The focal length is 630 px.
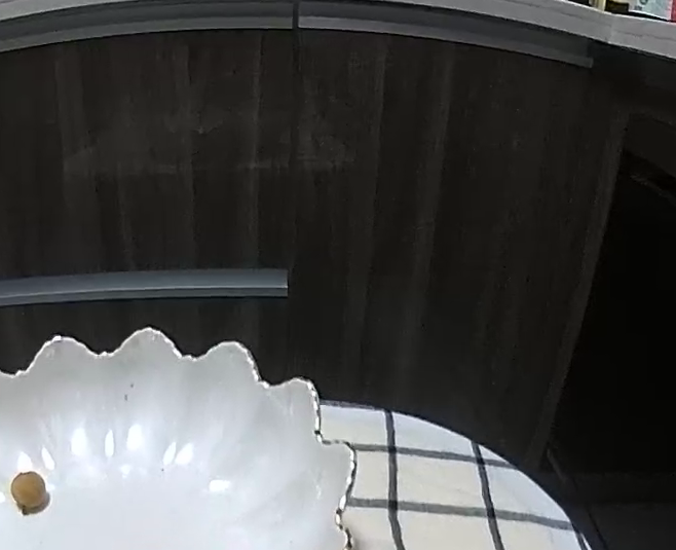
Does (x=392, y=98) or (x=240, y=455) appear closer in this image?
(x=240, y=455)

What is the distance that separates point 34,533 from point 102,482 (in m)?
0.06

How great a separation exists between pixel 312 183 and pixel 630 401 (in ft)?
1.52

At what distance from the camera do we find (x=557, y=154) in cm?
78.1

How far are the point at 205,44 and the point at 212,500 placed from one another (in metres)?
0.53

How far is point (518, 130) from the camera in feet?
2.51

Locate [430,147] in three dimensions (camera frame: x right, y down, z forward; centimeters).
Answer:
(11.3, -16.0, 76.6)

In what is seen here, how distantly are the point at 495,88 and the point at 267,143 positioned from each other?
0.28 m

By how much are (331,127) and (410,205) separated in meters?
0.14

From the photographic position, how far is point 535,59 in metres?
0.73

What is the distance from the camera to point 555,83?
2.435 feet

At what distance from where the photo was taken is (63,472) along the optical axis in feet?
1.21

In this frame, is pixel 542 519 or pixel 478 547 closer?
pixel 478 547

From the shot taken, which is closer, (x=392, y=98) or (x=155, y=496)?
(x=155, y=496)

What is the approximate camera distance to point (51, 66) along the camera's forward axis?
67.4cm

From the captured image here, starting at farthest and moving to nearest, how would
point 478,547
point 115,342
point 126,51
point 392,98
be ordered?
point 115,342 > point 392,98 > point 126,51 > point 478,547

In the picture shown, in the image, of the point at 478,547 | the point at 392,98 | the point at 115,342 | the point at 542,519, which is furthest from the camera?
the point at 115,342

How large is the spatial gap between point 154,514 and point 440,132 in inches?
22.49

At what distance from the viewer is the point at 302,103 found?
2.396 ft

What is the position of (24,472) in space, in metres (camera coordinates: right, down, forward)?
(-0.203, 0.118, 0.359)

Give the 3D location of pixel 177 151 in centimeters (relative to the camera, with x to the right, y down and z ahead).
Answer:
(-18.6, -15.5, 74.1)

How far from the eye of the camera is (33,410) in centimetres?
38.0

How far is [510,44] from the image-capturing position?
0.72 metres
